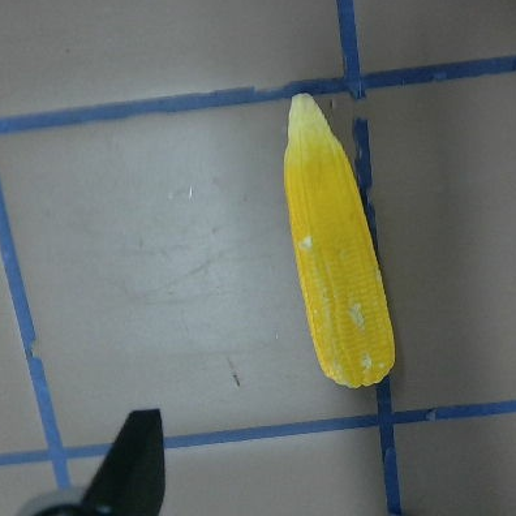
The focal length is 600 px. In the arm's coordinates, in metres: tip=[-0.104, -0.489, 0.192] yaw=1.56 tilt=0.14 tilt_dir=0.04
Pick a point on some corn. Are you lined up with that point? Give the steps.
Corn: at (342, 288)
Spot straight below the gripper: (314, 225)
Gap right in the image ≈ 0.015 m
Gap up in the image ≈ -0.038 m
Image right, in the arm's axes = (cos(yaw), sin(yaw)) = (cos(1.56), sin(1.56)) = (0.011, 1.000)
Image up, in the arm's axes = (-sin(yaw), cos(yaw)) = (-1.000, 0.011)
Move = gap right × image right + gap up × image up = 0.015 × (0.011, 1.000) + (-0.038) × (-1.000, 0.011) = (0.038, 0.015) m
New position = tip + move = (-0.104, -0.489) + (0.038, 0.015) = (-0.066, -0.474) m
Distance to move = √(0.038² + 0.015²) = 0.041 m
Lined up (within 0.02 m)? 0.041 ≥ 0.02, so no
